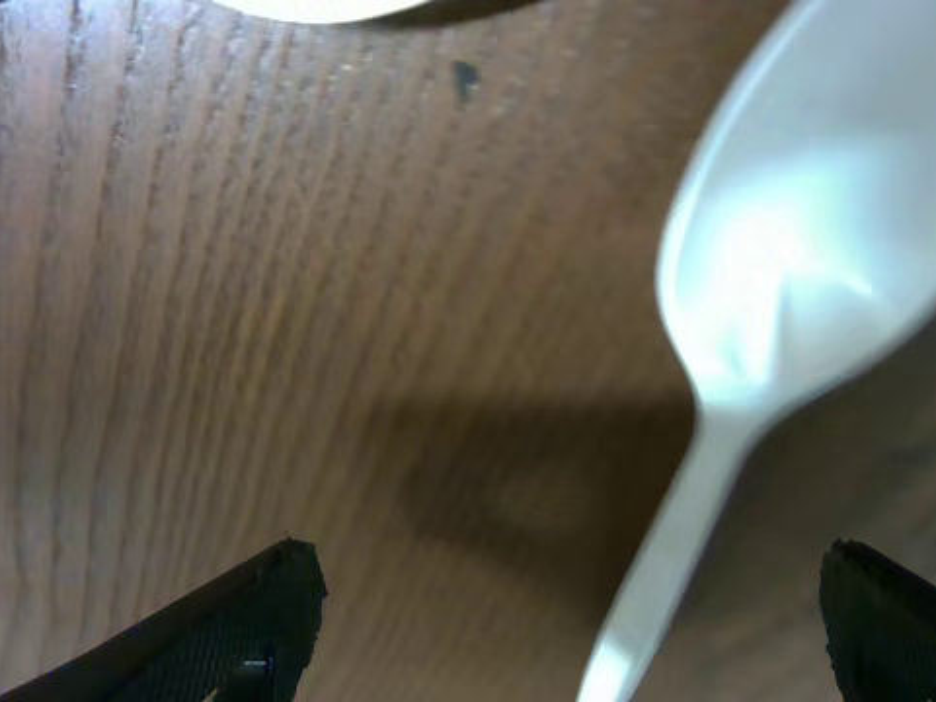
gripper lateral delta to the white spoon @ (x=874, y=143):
0.036 meters to the right.
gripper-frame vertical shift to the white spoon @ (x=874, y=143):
0.062 meters up.
